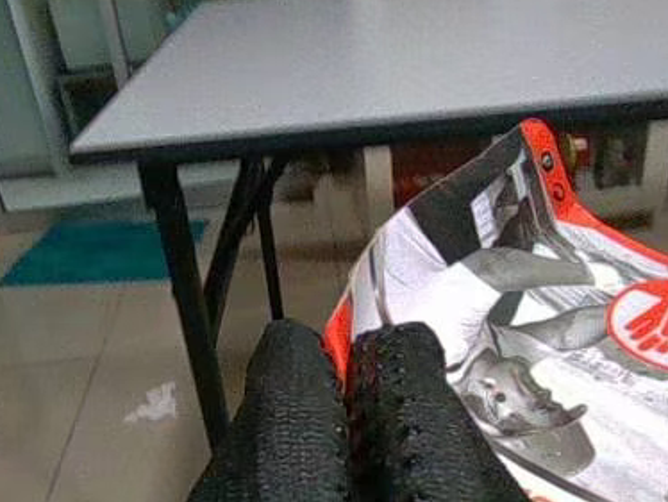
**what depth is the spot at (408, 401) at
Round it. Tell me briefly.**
7 cm.

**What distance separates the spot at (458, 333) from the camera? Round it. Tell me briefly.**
About 13 cm from the camera.

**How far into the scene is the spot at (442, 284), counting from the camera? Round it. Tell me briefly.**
Approximately 13 cm.

